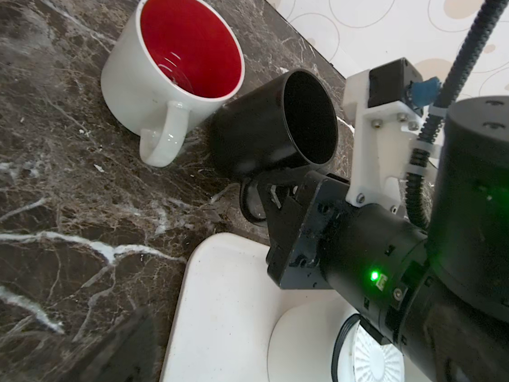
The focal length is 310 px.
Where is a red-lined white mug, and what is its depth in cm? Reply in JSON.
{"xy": [198, 60], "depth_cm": 26.8}
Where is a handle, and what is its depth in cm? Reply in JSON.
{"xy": [159, 143], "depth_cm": 20.2}
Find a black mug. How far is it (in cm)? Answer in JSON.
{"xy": [274, 128], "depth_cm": 23.4}
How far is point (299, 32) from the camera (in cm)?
53.7
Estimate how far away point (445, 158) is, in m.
0.110
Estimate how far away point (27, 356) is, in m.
0.168
